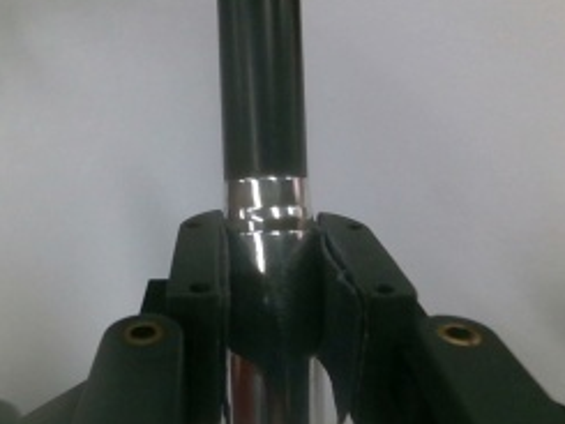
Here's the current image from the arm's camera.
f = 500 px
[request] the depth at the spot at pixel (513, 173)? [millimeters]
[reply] 237 mm
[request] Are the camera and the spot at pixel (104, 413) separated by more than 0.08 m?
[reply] no
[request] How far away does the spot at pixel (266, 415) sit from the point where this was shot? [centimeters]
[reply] 8.4 cm
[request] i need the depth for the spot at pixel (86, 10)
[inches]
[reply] 12.7 in
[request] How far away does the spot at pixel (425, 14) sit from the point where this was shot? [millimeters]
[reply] 311 mm
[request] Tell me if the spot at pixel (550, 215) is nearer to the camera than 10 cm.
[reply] no
